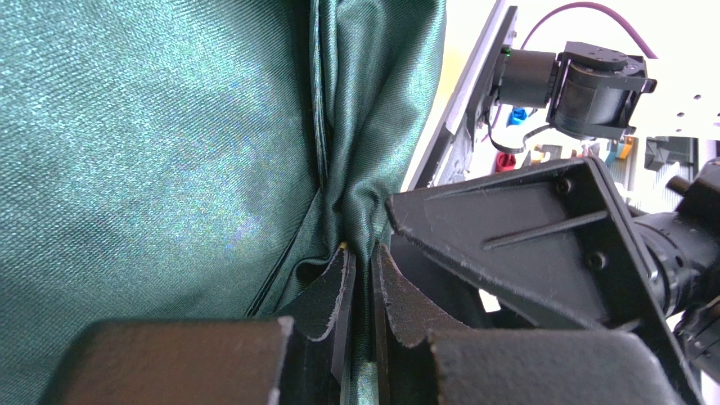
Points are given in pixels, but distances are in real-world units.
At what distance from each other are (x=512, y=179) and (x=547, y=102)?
0.333 metres

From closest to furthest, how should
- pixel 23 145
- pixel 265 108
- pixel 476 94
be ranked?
pixel 23 145, pixel 265 108, pixel 476 94

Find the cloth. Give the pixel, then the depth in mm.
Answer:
(169, 126), 94 mm

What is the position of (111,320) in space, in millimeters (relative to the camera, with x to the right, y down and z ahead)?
(-23, 11, 33)

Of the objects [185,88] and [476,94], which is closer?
[185,88]

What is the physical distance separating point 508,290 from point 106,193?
0.119 meters

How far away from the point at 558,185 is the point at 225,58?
0.426 ft

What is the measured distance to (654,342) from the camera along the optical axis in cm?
12.2

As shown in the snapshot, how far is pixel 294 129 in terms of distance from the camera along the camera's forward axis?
132mm

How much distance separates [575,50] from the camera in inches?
14.68

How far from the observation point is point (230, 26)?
0.101 meters

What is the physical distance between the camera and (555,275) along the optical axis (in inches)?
5.18

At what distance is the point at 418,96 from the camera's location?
14.3cm

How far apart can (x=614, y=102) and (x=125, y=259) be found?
0.422m

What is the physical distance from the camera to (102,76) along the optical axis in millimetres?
79

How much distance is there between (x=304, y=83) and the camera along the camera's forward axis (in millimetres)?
131

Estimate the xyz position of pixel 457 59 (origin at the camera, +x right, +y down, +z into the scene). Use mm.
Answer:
(76, -121, 301)

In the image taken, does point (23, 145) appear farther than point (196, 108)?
No
